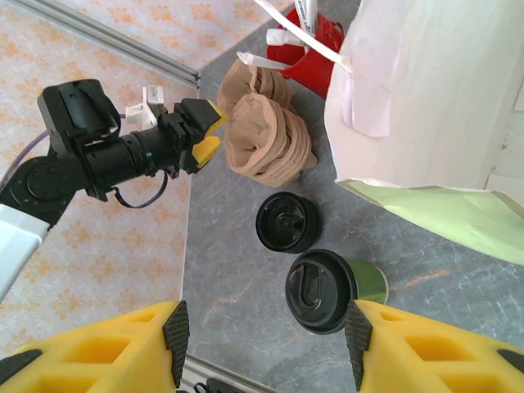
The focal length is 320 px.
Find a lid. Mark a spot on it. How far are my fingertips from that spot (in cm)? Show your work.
Where the fingertips would meet: pixel (266, 314), depth ≈ 9.3 cm
Lid: pixel (321, 284), depth ≈ 33.1 cm
Forward = object depth - fingertip depth = 33.1 - 9.3 = 23.8 cm
Right of the fingertips ≈ 5.8 cm
Down from the fingertips ≈ 5.9 cm
Distance = sqrt(forward^2 + right^2 + down^2) = sqrt(23.8^2 + 5.8^2 + 5.9^2) = 25.2 cm
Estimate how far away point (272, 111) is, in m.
0.431
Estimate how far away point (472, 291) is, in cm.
33.5
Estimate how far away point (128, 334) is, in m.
0.071
